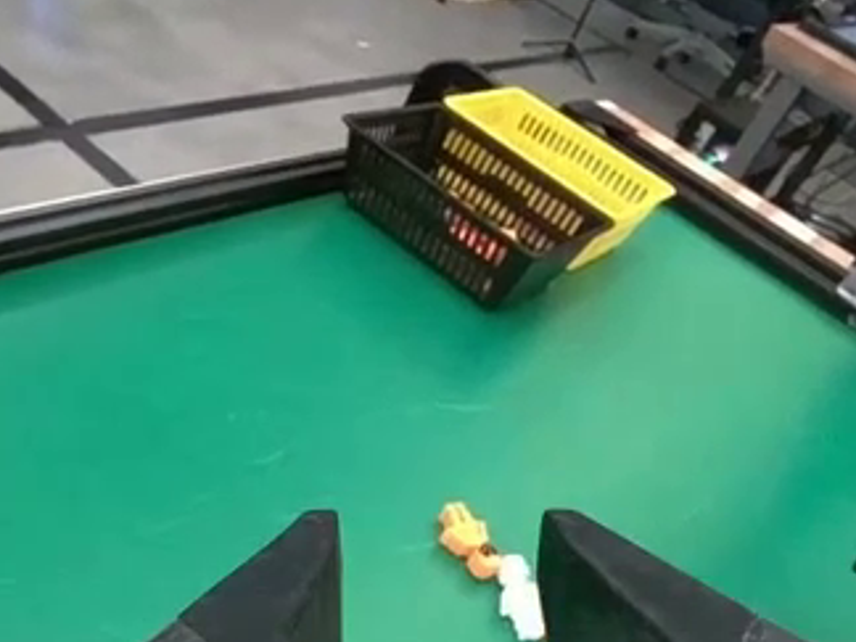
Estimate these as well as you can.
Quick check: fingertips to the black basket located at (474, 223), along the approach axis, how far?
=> I'd say 40.2 centimeters.
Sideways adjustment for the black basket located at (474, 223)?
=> Something like 5.2 centimeters to the right.
